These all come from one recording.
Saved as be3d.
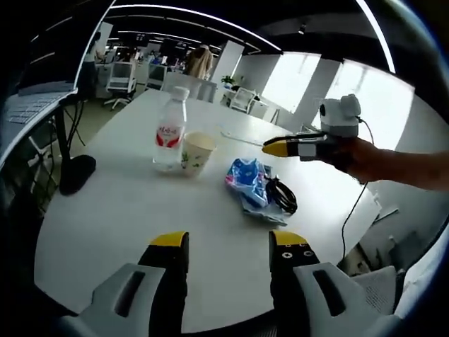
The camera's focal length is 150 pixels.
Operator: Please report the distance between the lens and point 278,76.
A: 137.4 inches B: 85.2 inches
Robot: A
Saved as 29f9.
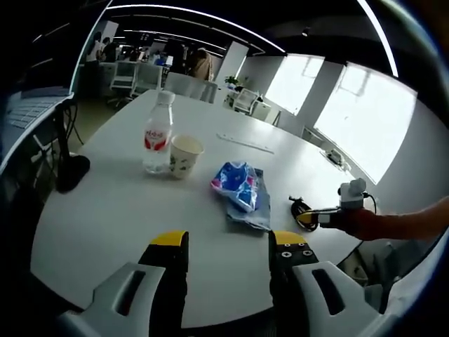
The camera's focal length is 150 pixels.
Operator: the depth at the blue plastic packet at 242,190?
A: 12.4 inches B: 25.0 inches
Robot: A
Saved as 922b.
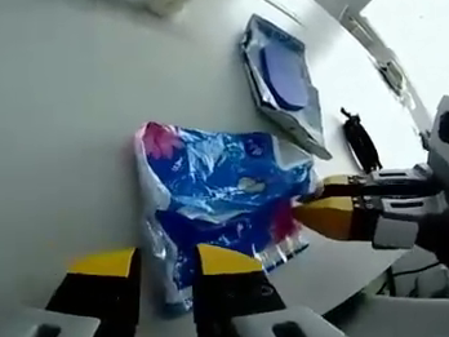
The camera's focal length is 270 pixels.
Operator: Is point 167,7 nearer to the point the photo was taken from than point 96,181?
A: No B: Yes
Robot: A
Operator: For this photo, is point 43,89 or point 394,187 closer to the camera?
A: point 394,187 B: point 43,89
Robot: B
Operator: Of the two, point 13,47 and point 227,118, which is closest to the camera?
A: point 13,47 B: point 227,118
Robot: A
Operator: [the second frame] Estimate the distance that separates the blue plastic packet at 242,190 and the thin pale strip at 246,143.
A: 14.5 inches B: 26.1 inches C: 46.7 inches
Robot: A
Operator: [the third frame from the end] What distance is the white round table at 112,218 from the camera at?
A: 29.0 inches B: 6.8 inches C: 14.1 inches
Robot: B
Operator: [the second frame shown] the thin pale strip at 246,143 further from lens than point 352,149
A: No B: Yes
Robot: A
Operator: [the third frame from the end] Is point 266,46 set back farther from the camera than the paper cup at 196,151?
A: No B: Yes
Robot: B
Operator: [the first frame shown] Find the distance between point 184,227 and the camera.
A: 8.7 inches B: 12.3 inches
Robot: A
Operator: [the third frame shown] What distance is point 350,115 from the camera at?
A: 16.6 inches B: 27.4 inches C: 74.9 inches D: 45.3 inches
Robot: A
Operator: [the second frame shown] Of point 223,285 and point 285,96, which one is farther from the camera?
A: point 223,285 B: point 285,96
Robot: B
